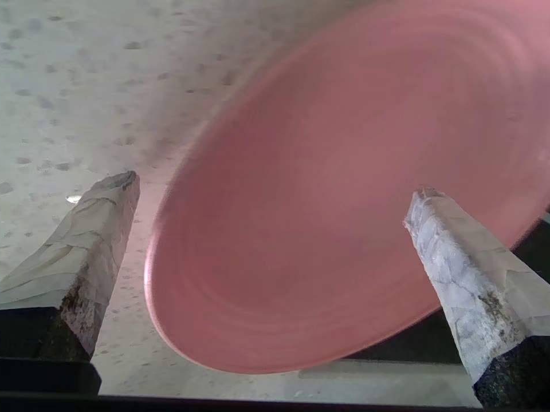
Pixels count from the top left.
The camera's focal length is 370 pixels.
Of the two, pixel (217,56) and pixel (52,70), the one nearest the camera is pixel (52,70).
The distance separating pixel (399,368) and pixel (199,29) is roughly 16.7 in.
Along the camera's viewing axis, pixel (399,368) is 16.7 in out.
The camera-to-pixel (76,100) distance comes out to 4.3 in.
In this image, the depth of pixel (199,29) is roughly 4.5 in.
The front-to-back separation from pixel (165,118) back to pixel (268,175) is 1.0 in.
